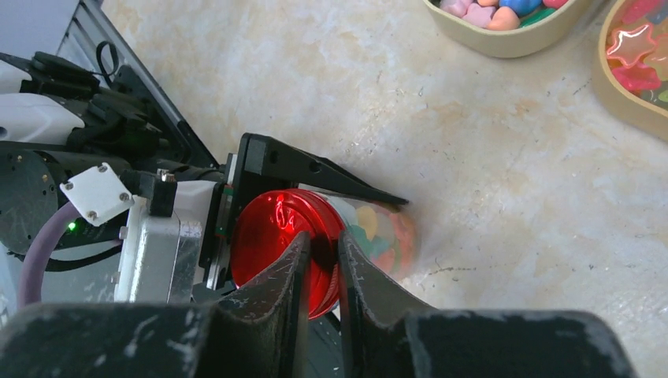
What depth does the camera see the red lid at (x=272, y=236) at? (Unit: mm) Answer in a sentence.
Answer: The red lid at (x=272, y=236) sits 159 mm from the camera.
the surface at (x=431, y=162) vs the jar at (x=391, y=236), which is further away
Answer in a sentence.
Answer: Depth comparison of the surface at (x=431, y=162) and the jar at (x=391, y=236): the farther is the surface at (x=431, y=162).
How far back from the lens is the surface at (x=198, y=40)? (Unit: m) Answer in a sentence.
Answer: The camera sees the surface at (x=198, y=40) at a depth of 0.396 m.
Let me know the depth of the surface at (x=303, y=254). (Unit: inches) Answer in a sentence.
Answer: The camera is separated from the surface at (x=303, y=254) by 4.5 in.
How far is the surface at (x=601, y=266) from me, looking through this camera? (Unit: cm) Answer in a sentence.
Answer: Looking through the camera, the surface at (x=601, y=266) is about 19.5 cm away.
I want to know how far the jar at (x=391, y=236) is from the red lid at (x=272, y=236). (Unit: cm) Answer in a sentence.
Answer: The real-world distance between the jar at (x=391, y=236) and the red lid at (x=272, y=236) is approximately 8.2 cm.
